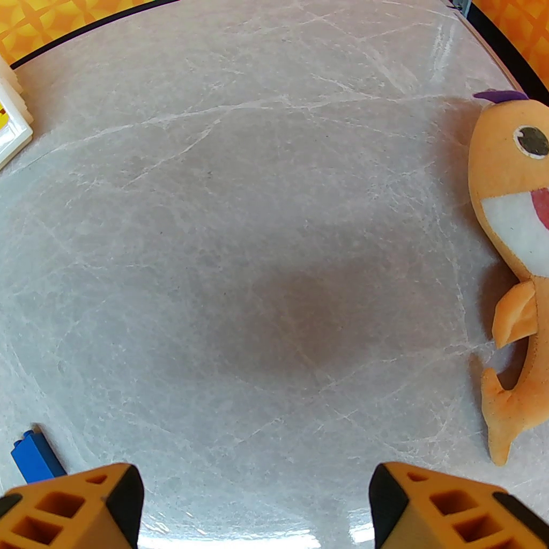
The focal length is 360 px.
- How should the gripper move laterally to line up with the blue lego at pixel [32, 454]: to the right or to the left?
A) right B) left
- B) left
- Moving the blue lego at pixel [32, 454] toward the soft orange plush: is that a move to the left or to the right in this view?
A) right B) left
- A) right
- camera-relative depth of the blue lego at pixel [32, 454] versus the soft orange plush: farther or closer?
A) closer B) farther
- B) farther
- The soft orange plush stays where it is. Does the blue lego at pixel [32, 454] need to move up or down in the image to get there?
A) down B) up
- B) up
